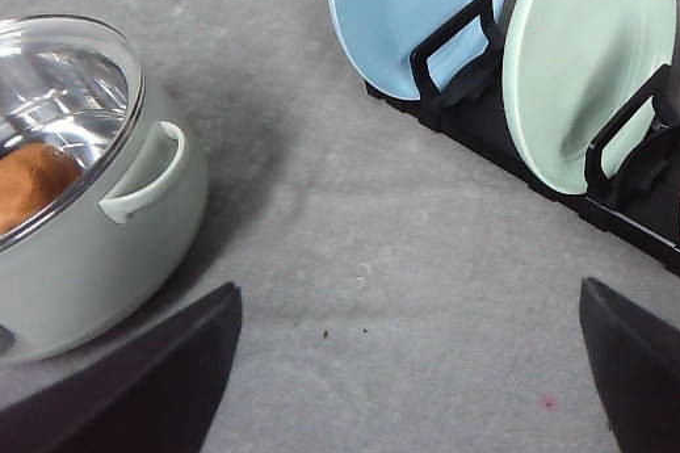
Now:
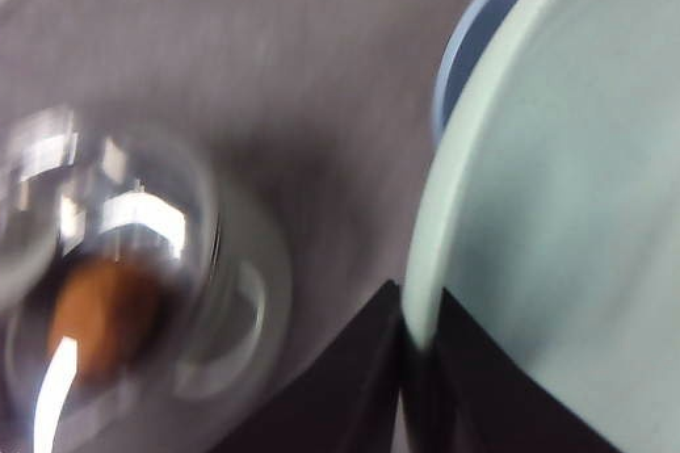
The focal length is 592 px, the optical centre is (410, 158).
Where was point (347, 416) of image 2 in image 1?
on the gripper
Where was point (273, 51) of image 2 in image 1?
[190, 12]
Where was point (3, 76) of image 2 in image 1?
out of view
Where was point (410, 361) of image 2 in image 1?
on the gripper
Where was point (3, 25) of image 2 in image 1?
out of view
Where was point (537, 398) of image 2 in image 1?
on the gripper
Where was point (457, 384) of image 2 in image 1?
on the gripper
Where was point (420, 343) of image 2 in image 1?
on the gripper
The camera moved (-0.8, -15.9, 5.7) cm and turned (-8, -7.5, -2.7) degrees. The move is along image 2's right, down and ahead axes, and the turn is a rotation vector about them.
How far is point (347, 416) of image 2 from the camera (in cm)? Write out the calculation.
Same point in image 1: it moves with the camera, so can't triangulate
Depth ≈ 7.5 cm
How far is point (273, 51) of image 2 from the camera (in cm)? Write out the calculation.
Same point in image 1: (190, 12)
Lens distortion: small
With the camera's turn undone = (190, 12) rotated by (8, 7.5, 2.7) degrees = (276, -80)
Shift in y = -80 − 51 = -131 px
Pixels from centre = -80 − 158 = -238 px
Depth = (focal length × move down − pixels from centre × move ahead) ÷ shift = (592 × (-15.9) − (-238) × 5.7) ÷ (-131) = (-9412.8 − (-1356.6)) ÷ (-131) = -8056.2 ÷ (-131) = 61.5 cm
